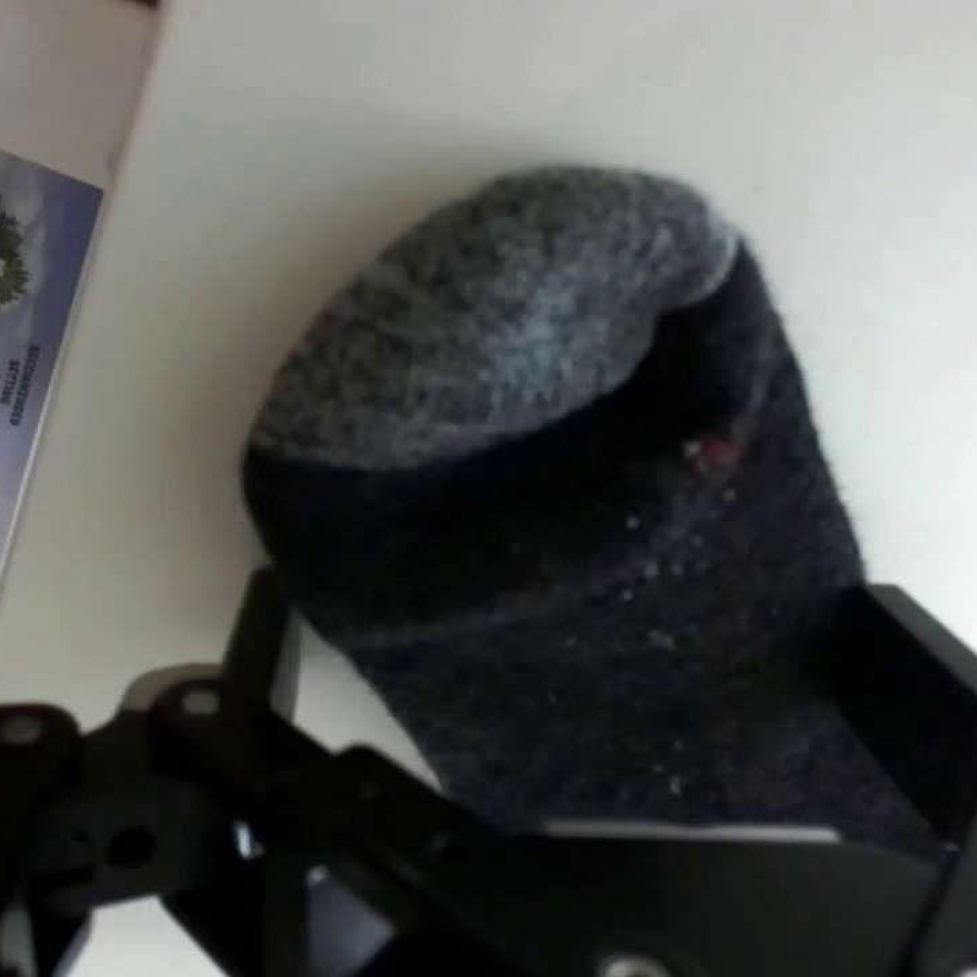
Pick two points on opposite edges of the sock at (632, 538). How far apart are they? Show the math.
Actual size ~ 7.1 cm
Edges: (327, 638), (830, 474)
Size in the image = sqrt((830 - 327)**2 + (638 - 474)**2) = 529 px
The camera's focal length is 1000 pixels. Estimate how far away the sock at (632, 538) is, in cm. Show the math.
Depth = focal length * actual size / size in the image = 1000 * 7.1 / 529 = 13.4 cm
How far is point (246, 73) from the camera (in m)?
0.111
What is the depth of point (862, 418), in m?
0.136
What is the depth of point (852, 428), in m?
0.137
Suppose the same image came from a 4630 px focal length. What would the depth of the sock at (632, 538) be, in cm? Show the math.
Depth = focal length * actual size / size in the image = 4630 * 7.1 / 529 = 62.1 cm
